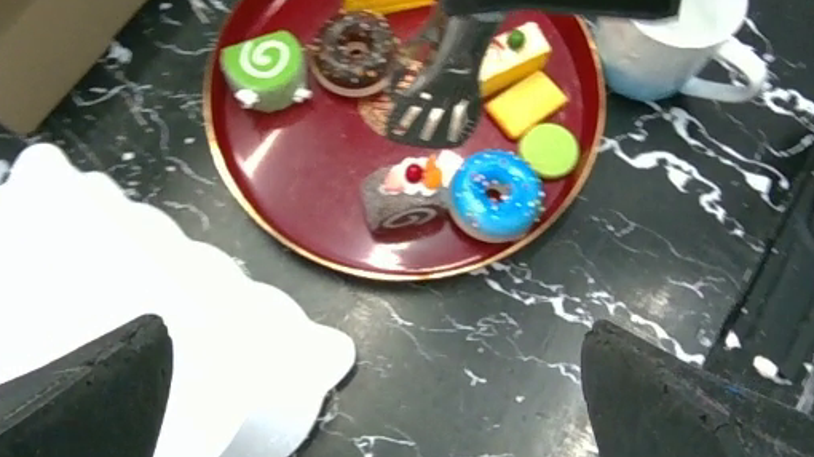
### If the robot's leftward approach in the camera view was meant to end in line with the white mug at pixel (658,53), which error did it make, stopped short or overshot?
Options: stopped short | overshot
overshot

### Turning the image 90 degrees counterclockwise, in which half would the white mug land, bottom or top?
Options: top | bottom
top

